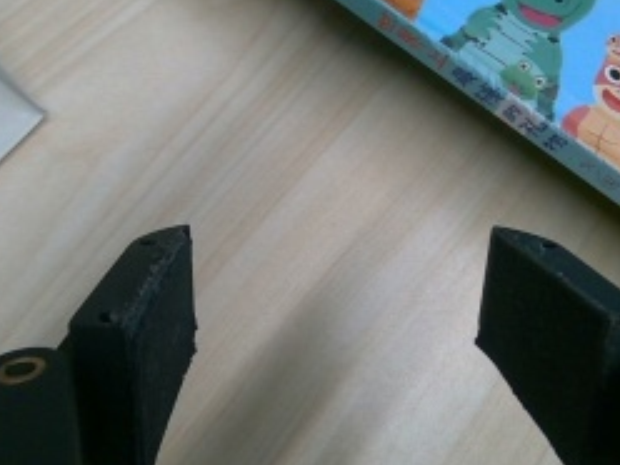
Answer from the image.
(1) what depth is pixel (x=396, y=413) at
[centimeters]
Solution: Approx. 15.3 cm
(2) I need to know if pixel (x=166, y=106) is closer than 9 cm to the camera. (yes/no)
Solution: No
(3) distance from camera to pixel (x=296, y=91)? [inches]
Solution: Approx. 6.9 in
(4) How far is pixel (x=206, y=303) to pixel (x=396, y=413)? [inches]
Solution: Approx. 2.4 in
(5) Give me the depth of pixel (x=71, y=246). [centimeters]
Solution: Approx. 15.0 cm
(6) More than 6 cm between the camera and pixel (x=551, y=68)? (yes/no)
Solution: Yes
